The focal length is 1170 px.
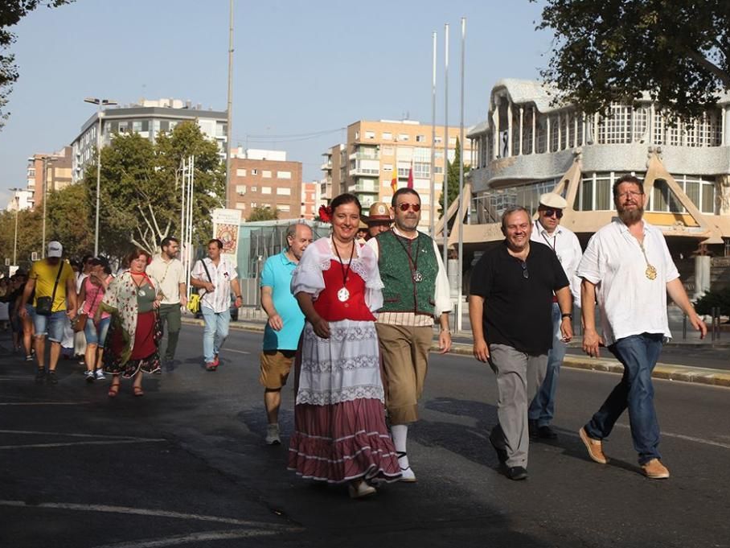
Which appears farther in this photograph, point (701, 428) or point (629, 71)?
point (629, 71)

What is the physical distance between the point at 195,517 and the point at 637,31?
1941cm

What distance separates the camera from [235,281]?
55.4 ft

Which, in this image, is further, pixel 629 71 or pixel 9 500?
pixel 629 71

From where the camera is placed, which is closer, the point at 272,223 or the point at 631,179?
the point at 631,179

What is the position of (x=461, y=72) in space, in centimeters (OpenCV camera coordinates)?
(357, -740, 4312)

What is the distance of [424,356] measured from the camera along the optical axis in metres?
7.88

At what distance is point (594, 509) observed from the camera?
6.58m

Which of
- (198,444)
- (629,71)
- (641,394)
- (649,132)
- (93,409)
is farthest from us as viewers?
(649,132)

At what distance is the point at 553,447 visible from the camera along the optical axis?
29.9ft

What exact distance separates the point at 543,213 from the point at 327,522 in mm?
4508

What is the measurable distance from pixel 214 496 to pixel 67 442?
2662 millimetres

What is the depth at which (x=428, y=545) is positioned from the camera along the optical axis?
18.4 ft

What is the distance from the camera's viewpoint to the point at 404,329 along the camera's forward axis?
776 centimetres

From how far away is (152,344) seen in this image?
1383 centimetres

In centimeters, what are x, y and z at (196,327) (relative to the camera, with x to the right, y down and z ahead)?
(-566, 181, 3927)

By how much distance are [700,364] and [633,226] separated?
1354cm

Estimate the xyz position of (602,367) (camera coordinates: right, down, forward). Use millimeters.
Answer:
(3691, 1449, 18213)

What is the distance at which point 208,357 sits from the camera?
17.4 metres

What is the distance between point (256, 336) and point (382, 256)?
958 inches

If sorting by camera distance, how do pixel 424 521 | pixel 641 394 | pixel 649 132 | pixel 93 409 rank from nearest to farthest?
1. pixel 424 521
2. pixel 641 394
3. pixel 93 409
4. pixel 649 132

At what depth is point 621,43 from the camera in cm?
2333

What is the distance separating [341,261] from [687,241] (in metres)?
53.3
